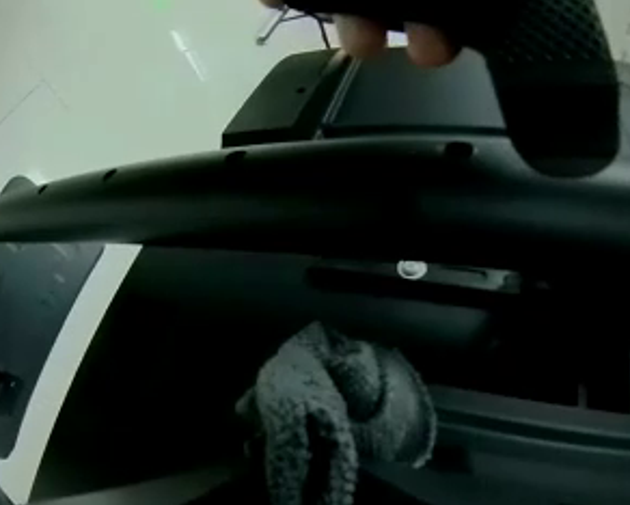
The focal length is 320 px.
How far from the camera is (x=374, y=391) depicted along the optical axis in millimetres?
103

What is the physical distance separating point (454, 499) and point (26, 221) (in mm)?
289

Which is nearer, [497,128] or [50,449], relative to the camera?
[50,449]

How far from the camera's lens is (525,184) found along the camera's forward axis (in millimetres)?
96

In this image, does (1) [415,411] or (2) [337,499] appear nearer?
(2) [337,499]

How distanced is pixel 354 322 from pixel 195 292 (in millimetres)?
124

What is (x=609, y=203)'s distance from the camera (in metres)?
0.086

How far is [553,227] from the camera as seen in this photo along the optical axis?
0.094m

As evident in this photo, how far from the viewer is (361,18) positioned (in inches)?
3.50

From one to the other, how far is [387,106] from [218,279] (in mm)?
298

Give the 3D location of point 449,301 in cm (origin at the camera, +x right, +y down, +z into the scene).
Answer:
(8.1, 2.8, 18.6)

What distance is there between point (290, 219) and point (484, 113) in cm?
32.9

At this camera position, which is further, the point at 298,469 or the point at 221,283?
the point at 221,283

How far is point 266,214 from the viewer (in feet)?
0.439

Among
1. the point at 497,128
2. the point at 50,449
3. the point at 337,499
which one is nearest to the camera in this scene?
the point at 337,499

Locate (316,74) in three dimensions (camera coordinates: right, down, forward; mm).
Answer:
(2, -240, 415)

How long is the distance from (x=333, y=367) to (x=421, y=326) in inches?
3.80

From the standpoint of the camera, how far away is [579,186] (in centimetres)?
9.0

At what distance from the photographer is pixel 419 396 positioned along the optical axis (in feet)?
0.356

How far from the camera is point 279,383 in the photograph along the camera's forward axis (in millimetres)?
91

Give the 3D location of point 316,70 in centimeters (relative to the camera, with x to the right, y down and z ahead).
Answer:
(0.2, -25.1, 42.3)

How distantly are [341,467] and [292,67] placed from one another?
0.495 m

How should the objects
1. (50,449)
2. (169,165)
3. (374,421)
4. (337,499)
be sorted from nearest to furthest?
(337,499)
(374,421)
(169,165)
(50,449)
